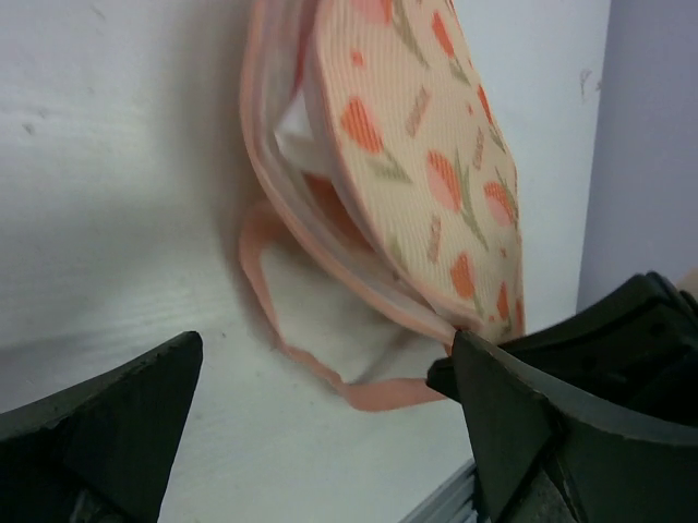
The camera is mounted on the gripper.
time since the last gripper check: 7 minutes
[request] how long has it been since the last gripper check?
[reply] 7 minutes
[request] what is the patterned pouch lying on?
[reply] a white surface
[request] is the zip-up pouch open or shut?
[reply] open
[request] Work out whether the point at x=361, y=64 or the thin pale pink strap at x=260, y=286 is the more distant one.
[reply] That would be the thin pale pink strap at x=260, y=286.
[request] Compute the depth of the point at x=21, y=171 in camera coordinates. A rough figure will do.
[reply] Roughly 141mm.
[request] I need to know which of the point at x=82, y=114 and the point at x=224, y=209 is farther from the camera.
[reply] Looks like the point at x=224, y=209.
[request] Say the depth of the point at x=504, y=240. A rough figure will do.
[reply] Somewhere near 237mm.
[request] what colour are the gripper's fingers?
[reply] black
